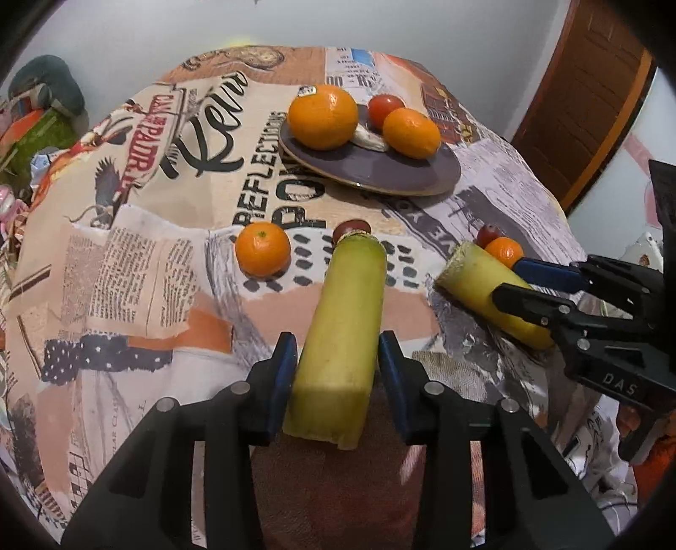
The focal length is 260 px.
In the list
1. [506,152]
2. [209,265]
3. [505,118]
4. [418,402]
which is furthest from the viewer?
[505,118]

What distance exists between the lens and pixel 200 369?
0.349ft

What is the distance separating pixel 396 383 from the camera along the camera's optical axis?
8.1cm

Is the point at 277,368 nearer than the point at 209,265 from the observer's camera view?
Yes

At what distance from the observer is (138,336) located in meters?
0.114

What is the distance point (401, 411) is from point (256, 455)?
7.0 centimetres

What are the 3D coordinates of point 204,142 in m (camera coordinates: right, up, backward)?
(-0.144, 0.140, -0.228)

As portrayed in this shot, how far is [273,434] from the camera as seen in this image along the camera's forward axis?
0.065 metres

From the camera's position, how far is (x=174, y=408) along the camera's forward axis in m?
0.060

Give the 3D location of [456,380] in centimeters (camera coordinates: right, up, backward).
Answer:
(6.6, -6.0, -12.6)

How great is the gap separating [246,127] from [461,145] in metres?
0.289

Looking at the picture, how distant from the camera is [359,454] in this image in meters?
0.098

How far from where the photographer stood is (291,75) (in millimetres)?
373

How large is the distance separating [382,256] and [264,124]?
233mm

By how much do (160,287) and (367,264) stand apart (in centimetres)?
12.5

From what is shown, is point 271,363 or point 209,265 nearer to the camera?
point 271,363

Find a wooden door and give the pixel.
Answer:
(592, 93)

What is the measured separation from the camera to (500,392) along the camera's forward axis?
0.394ft
